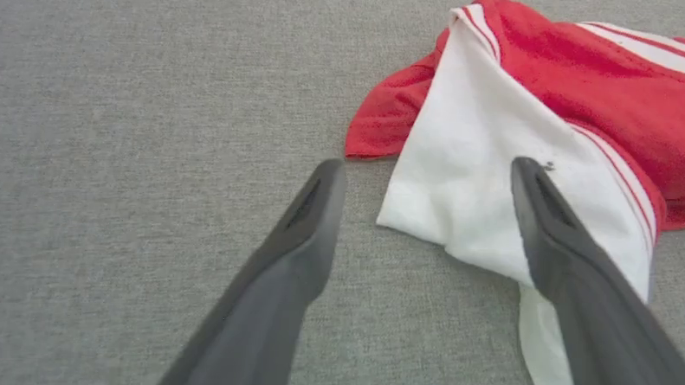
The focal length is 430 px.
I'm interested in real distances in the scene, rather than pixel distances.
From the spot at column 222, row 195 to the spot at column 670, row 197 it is 18.6 cm.
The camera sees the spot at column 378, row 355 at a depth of 15.3 cm.
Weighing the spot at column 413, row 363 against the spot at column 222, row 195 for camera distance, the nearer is the spot at column 413, row 363.
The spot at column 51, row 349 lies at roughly 15.5 cm from the camera.
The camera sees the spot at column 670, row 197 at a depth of 15.9 cm.
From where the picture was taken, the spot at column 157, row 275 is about 16.6 cm away.
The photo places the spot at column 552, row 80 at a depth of 16.2 cm.
